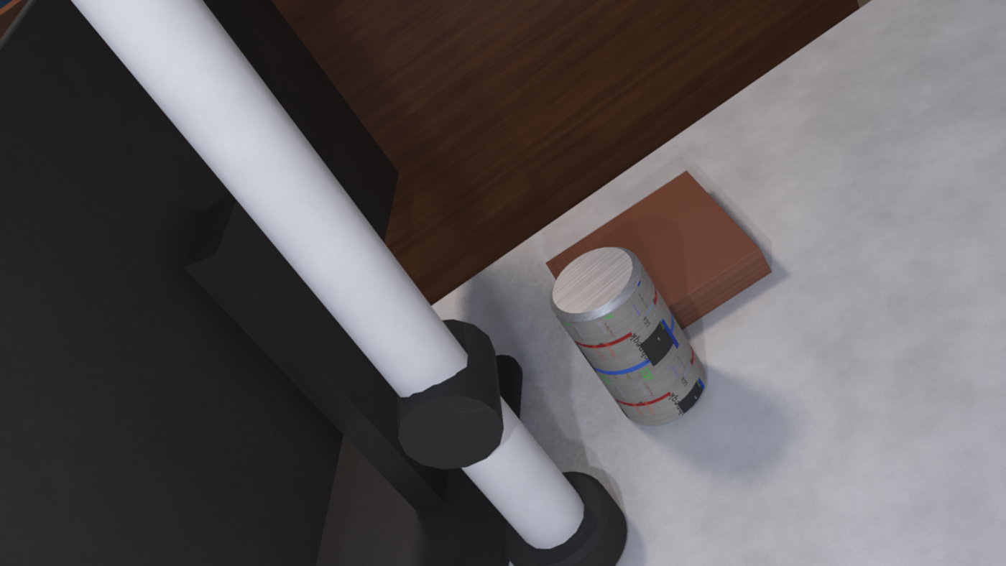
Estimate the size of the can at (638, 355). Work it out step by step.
Real size ≈ 13.2 cm
Edges: (578, 257), (677, 418)
Size in the image = √((677 − 578)² + (418 − 257)²) = 189 px
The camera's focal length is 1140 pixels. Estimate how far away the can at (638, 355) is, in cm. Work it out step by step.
Depth = focal length × real size / size in the image = 1140 × 13.2 / 189 = 79.6 cm
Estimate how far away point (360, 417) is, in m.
0.78
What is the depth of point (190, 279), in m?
0.70
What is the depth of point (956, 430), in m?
0.68
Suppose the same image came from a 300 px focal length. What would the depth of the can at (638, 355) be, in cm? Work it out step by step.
Depth = focal length × real size / size in the image = 300 × 13.2 / 189 = 21.0 cm
